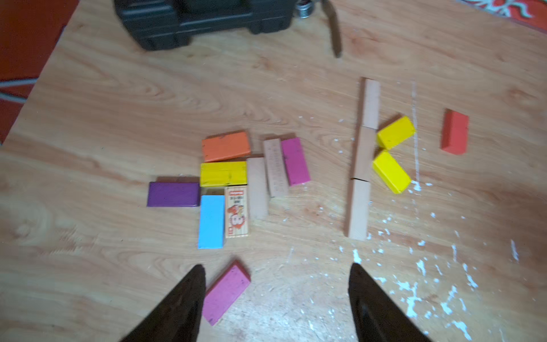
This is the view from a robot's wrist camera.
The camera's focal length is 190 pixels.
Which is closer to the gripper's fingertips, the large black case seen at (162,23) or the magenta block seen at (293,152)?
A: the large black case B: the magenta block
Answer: B: the magenta block
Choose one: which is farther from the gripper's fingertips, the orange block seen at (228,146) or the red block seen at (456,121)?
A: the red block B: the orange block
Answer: A: the red block
